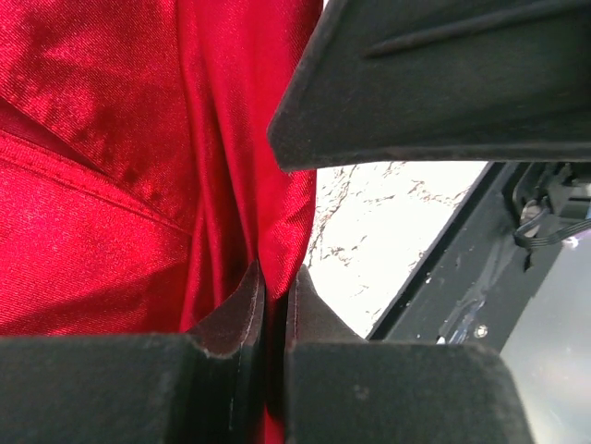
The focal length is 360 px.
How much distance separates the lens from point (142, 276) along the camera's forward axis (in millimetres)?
133

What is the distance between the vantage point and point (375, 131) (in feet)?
0.257

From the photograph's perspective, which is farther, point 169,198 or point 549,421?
point 549,421

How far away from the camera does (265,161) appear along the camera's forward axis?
4.58 inches

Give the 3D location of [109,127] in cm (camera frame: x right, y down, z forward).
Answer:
(-6.4, -3.3, 12.1)

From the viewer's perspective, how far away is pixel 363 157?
0.274 feet

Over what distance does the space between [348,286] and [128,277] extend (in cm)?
11.1

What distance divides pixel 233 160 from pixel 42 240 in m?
0.067

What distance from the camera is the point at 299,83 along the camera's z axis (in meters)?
0.078

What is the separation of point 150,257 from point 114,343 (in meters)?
0.108

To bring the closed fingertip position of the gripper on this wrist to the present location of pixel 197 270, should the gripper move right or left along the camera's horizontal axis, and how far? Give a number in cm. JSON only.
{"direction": "left", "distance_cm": 3.3}

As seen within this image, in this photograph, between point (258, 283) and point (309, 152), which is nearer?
point (309, 152)

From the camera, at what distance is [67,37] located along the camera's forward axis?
0.110m

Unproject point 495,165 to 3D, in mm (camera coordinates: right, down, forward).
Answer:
(144, -45, 262)

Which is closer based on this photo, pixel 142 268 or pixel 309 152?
pixel 309 152

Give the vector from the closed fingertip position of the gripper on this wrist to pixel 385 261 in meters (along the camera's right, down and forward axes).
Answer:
(0.057, 0.001, 0.060)

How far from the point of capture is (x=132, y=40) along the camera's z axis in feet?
0.397

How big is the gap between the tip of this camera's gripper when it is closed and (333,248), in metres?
0.045

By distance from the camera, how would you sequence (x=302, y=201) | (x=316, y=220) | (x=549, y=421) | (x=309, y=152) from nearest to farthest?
(x=309, y=152) → (x=302, y=201) → (x=316, y=220) → (x=549, y=421)

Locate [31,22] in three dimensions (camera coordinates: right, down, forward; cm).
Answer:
(-7.8, -6.0, 10.5)

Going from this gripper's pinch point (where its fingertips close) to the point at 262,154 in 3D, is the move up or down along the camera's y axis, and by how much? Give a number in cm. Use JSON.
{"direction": "up", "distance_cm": 4.2}

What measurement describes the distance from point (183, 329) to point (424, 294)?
0.158 meters

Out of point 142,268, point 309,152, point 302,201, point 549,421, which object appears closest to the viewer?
point 309,152

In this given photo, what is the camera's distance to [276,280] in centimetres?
11.3

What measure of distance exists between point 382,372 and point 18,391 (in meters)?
0.032

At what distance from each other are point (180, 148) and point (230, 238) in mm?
39

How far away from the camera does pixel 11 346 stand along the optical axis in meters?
0.033
